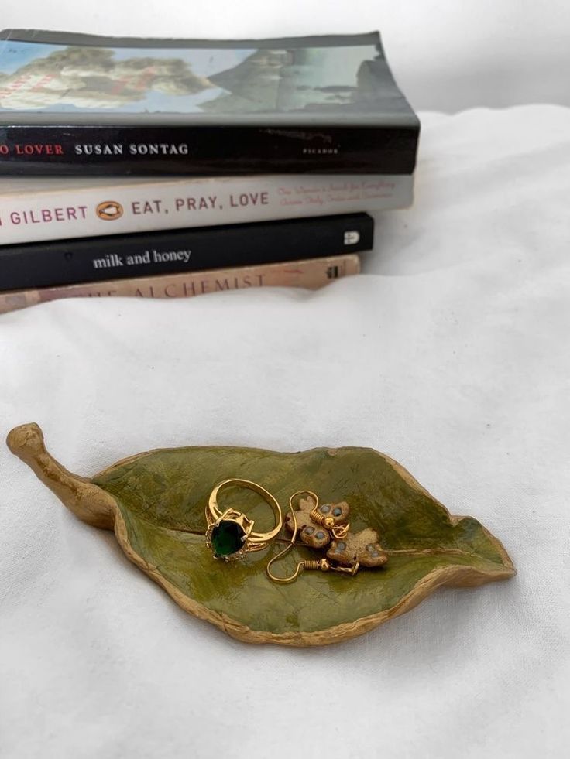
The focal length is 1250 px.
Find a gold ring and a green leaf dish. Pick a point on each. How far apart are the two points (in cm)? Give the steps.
Gold ring: at (237, 524), depth: about 35.3 cm
Green leaf dish: at (243, 586), depth: about 34.9 cm
Offset in the image plane: about 1.7 cm
Depth offset = 35.3 - 34.9 = 0.4 cm
Total distance = sqrt(offset in the image plane^2 + depth offset^2) = sqrt(1.7^2 + 0.4^2) = 1.7 cm
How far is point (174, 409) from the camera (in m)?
0.404
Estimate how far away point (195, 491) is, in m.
0.370
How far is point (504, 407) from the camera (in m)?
0.413
